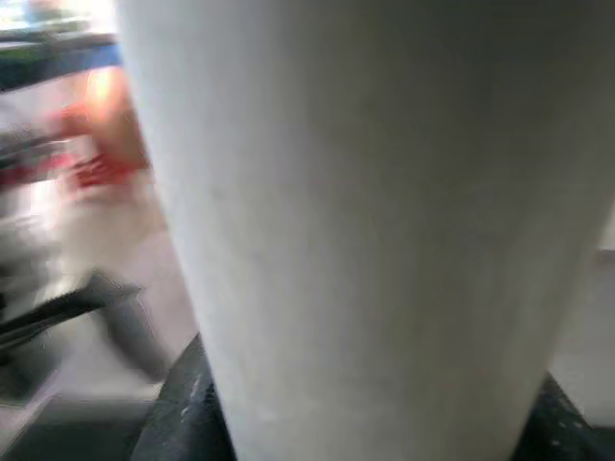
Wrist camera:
**Question:** So how far away from us is the spot at pixel (x=342, y=431) in this picture?
**Answer:** Approximately 62 millimetres

**Question:** Compute the depth of the spot at pixel (x=485, y=26) in camera coordinates.
**Answer:** Approximately 42 millimetres

**Question:** please estimate depth for the spot at pixel (x=280, y=388)
**Answer:** Approximately 61 millimetres

**Question:** How far away from the viewer does the spot at pixel (x=184, y=370) sit?
**Answer:** Approximately 70 millimetres

**Question:** Checking: how far is the spot at pixel (x=498, y=269) from my camera right now?
**Answer:** Approximately 50 millimetres

**Question:** what is distance between the spot at pixel (x=340, y=437) and the spot at pixel (x=485, y=26)
**Answer:** Approximately 61 millimetres

**Question:** is the spot at pixel (x=311, y=401) closer than 100 millimetres to the camera
**Answer:** Yes

